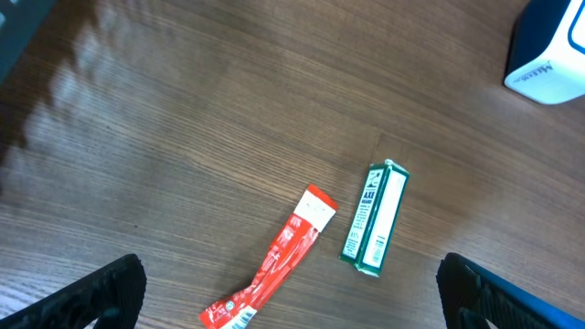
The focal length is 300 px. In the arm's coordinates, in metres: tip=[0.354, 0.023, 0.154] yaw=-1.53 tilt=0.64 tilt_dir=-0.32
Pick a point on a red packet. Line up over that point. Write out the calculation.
Red packet: at (278, 260)
Where the gripper would land: (241, 229)
Gap right in the picture ~ 0.030 m
Gap up in the picture ~ -0.025 m
Picture right, in the arm's axes = (cos(yaw), sin(yaw)) = (cos(-1.53), sin(-1.53)) = (0.041, -0.999)
Picture up, in the arm's axes = (-sin(yaw), cos(yaw)) = (0.999, 0.041)
Move = gap right * picture right + gap up * picture up = 0.030 * (0.041, -0.999) + (-0.025) * (0.999, 0.041) = (-0.024, -0.031) m
Target = tip + move = (0.354, 0.023) + (-0.024, -0.031) = (0.330, -0.008) m
Length of the move = sqrt((-0.024)**2 + (-0.031)**2) = 0.039 m
Lined up to begin with (within 0.02 m)? 0.039 >= 0.02, so no
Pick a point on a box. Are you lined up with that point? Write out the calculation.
Box: at (375, 219)
Where the gripper would land: (241, 229)
Gap right in the picture ~ 0.111 m
Gap up in the picture ~ 0.009 m
Picture right, in the arm's axes = (cos(yaw), sin(yaw)) = (cos(-1.53), sin(-1.53)) = (0.041, -0.999)
Picture up, in the arm's axes = (-sin(yaw), cos(yaw)) = (0.999, 0.041)
Move = gap right * picture right + gap up * picture up = 0.111 * (0.041, -0.999) + 0.009 * (0.999, 0.041) = (0.014, -0.111) m
Target = tip + move = (0.354, 0.023) + (0.014, -0.111) = (0.368, -0.088) m
Length of the move = sqrt(0.014**2 + (-0.111)**2) = 0.112 m
Lined up (within 0.02 m)? 0.112 >= 0.02, so no
